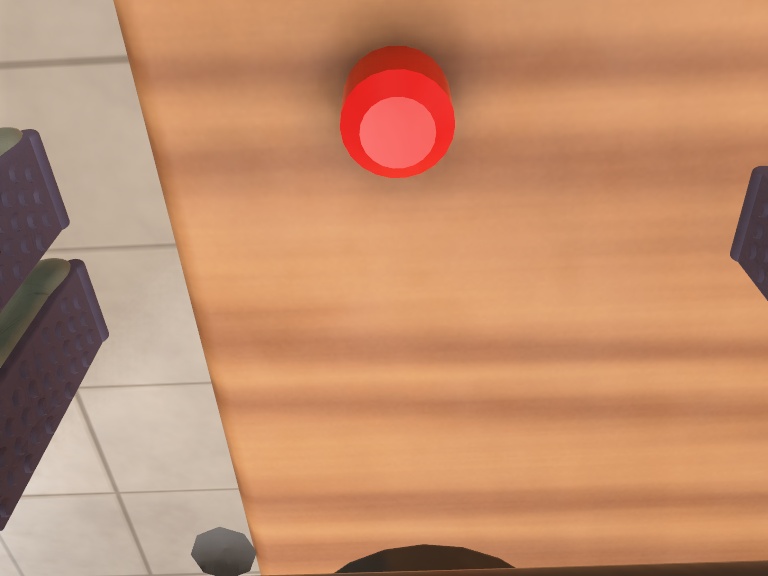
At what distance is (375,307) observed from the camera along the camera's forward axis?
22.9cm

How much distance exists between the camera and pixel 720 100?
19.0 cm

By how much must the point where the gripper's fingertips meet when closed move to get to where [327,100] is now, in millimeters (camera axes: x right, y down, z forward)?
(-19, -38, 57)

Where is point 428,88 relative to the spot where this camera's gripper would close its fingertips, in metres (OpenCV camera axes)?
(0.007, -0.035, 0.036)

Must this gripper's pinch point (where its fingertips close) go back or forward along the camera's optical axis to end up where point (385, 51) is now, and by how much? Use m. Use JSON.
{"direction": "forward", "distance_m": 0.046}

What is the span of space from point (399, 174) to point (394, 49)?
1.21 inches

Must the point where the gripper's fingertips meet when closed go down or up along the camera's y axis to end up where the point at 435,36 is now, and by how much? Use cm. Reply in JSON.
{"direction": "up", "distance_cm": 5.1}

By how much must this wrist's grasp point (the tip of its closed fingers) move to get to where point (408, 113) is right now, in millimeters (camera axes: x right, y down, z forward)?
(2, -29, 36)

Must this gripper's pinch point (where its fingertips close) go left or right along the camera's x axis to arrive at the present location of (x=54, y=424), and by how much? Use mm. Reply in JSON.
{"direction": "left", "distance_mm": 60}

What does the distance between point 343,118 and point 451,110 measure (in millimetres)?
26

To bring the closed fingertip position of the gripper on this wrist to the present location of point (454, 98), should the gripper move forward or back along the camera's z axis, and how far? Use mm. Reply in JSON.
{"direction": "forward", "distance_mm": 57}

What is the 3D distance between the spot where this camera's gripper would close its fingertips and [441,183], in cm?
7.5

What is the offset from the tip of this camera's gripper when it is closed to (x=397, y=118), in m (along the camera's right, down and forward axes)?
(-0.001, -0.028, 0.037)

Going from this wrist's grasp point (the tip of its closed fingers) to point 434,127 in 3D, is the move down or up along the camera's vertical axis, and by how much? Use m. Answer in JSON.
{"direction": "up", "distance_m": 0.026}

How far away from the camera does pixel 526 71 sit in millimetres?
185

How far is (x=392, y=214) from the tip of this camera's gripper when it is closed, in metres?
0.078

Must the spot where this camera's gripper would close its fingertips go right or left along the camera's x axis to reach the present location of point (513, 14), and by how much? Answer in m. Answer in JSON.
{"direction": "right", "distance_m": 0.028}

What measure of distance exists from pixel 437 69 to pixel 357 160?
0.030m

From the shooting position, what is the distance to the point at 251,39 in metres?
0.181

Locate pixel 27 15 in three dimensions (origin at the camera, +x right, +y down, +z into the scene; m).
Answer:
(-0.469, -0.359, 0.952)
